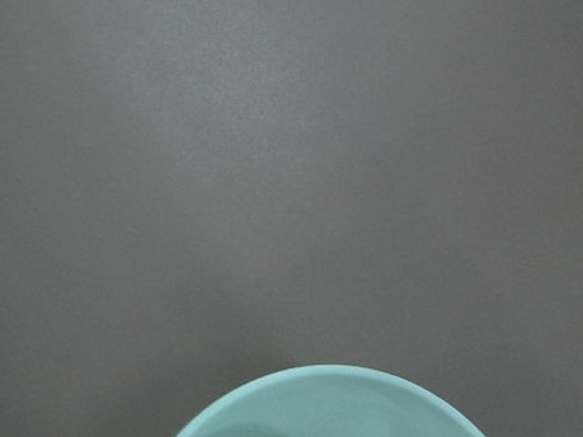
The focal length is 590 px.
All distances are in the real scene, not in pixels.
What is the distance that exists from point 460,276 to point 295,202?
81 mm

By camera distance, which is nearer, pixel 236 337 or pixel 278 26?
pixel 236 337

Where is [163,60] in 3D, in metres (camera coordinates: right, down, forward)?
(-0.063, -0.078, 0.293)

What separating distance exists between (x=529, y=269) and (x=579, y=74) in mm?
110

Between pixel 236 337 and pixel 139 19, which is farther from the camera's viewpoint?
pixel 139 19

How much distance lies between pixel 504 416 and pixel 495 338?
3.2 cm

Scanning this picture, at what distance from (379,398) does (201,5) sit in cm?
21.4

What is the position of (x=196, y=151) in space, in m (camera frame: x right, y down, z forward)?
(-0.045, -0.031, 0.277)

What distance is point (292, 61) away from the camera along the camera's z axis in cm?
29.6

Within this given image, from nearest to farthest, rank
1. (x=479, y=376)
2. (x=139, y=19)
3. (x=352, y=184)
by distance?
(x=479, y=376)
(x=352, y=184)
(x=139, y=19)

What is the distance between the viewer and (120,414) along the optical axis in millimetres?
237

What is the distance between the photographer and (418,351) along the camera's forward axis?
251mm

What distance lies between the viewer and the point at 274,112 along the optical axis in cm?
28.6

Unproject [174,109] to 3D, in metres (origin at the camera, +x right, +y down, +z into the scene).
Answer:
(-0.056, -0.052, 0.284)

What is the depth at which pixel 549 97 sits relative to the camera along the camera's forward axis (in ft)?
0.974

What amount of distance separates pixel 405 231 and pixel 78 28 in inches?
7.50

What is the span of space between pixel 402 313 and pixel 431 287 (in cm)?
1.8

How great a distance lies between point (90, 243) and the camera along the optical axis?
26.2cm

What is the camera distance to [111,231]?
10.38 inches

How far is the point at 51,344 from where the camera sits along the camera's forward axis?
0.247 m

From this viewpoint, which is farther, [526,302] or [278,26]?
[278,26]

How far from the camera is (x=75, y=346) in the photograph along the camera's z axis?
0.809 feet

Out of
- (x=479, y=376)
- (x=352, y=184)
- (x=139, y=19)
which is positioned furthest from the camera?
(x=139, y=19)
